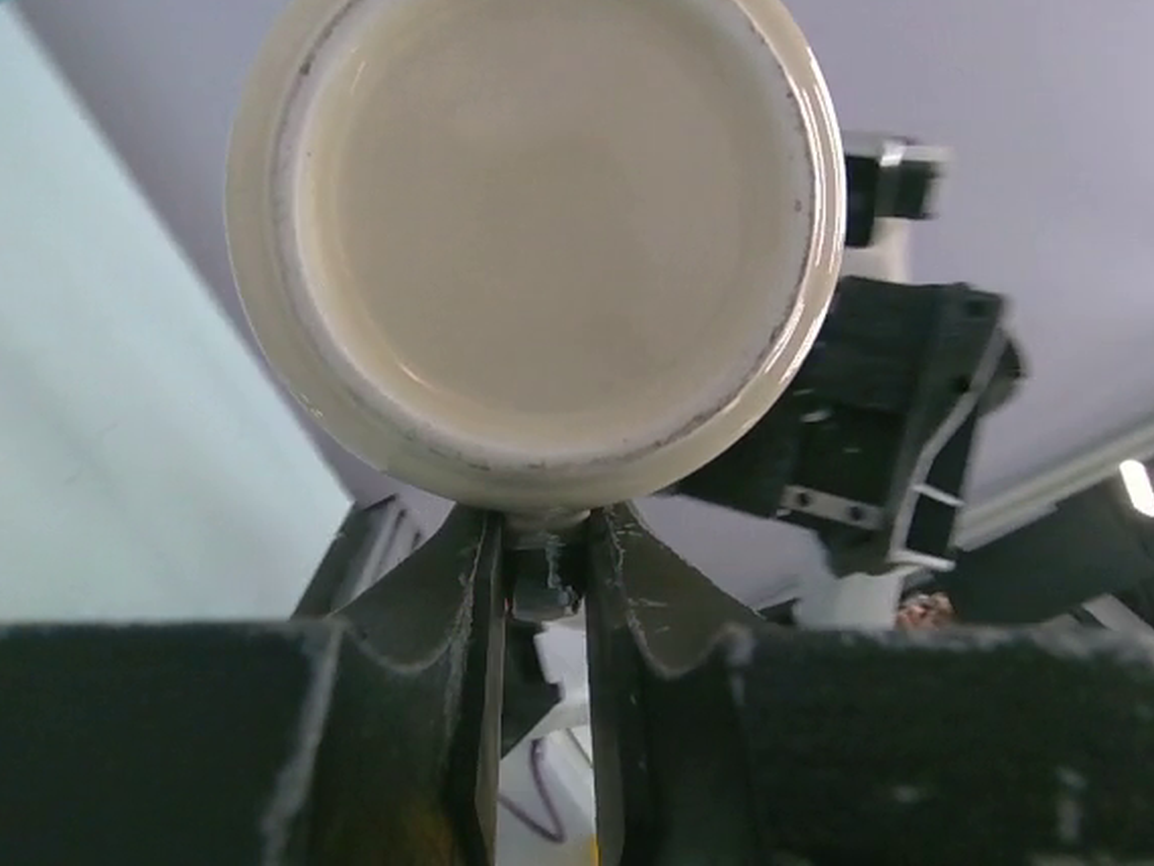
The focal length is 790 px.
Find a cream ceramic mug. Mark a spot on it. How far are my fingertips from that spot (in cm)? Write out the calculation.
Where the fingertips would meet: at (546, 480), depth ~ 14.9 cm
Cream ceramic mug: at (538, 197), depth ~ 10.7 cm
Forward = object depth - fingertip depth = 10.7 - 14.9 = -4.2 cm
Right of the fingertips ~ -0.1 cm
Down from the fingertips ~ -4.3 cm
Total distance = sqrt(forward**2 + right**2 + down**2) = sqrt((-4.2)**2 + (-0.1)**2 + (-4.3)**2) = 6.0 cm
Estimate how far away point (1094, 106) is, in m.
0.719
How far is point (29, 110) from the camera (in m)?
0.564
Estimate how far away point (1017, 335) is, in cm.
78.5
